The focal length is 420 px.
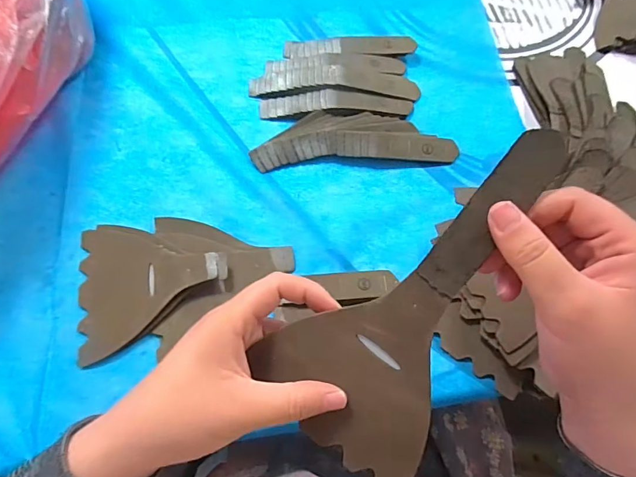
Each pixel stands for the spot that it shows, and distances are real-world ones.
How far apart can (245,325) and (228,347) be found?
0.015m

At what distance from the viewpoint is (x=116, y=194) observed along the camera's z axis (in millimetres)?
430

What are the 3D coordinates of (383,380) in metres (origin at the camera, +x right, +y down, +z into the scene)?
(0.037, 0.081, 0.241)

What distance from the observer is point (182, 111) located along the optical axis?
0.470 metres

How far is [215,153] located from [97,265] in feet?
0.522

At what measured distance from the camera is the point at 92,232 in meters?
0.411

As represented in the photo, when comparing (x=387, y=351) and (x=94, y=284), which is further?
(x=94, y=284)

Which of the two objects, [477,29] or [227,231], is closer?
[227,231]

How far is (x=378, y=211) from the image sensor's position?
430mm

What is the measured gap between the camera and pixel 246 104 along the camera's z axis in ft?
1.578

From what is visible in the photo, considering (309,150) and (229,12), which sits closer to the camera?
(309,150)

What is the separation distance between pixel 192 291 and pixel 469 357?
24.9 centimetres

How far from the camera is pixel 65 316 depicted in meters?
0.379

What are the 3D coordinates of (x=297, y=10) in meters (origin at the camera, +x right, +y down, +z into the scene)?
(-0.026, -0.285, 0.541)

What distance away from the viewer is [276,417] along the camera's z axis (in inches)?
9.01

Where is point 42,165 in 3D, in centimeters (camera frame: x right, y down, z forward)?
(-28.2, -7.4, 44.0)

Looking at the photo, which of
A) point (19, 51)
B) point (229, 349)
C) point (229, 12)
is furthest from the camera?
point (229, 12)

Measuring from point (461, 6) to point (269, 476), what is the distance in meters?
0.593

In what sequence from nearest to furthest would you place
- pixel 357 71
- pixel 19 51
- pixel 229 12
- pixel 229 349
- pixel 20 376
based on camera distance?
pixel 229 349 < pixel 20 376 < pixel 19 51 < pixel 357 71 < pixel 229 12

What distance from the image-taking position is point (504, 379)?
0.357 m

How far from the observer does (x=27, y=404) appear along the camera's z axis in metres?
0.345

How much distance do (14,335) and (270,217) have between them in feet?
0.808

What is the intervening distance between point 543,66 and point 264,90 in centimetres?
33.5
